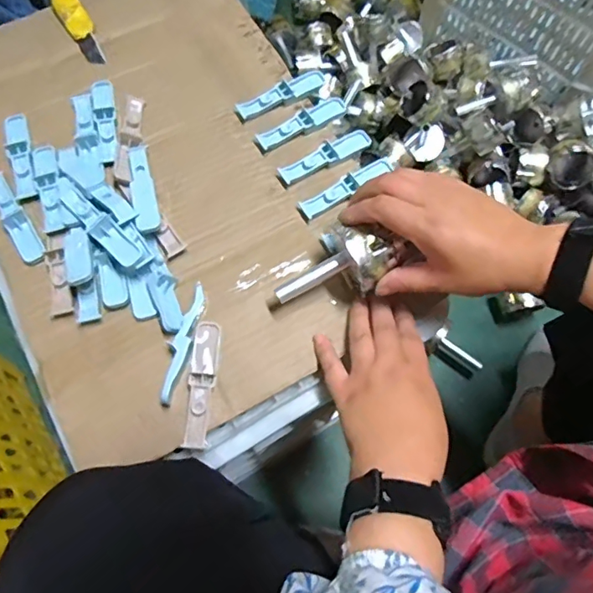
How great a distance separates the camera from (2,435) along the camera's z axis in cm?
48.4

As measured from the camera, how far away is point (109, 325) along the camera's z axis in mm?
418

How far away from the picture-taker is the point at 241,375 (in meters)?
0.403

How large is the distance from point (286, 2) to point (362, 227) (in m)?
0.819

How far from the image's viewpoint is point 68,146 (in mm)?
469

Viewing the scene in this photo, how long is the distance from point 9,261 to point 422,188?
356 mm

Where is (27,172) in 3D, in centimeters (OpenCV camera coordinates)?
(-24.9, -11.4, 45.6)

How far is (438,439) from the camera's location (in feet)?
1.081

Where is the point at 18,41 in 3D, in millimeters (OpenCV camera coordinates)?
(-301, -276, 535)

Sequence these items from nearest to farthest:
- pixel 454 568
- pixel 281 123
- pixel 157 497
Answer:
pixel 157 497 < pixel 454 568 < pixel 281 123

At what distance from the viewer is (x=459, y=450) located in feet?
2.077

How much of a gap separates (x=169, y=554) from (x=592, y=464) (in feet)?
0.993

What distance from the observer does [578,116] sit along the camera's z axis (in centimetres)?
74.9

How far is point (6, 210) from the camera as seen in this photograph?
44.4 cm

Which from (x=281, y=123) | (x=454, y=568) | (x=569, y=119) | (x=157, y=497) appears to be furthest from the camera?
(x=569, y=119)

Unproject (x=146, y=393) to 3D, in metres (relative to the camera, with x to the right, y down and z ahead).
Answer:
(-0.121, 0.078, 0.397)

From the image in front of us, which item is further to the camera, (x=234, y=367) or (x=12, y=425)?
(x=12, y=425)

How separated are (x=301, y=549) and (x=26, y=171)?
402 millimetres

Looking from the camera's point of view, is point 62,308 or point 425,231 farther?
point 62,308

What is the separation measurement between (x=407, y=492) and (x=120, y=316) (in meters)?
0.270

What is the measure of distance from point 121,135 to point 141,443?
28.7 cm

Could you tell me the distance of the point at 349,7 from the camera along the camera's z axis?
0.904m

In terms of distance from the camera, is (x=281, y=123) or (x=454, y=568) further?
(x=281, y=123)
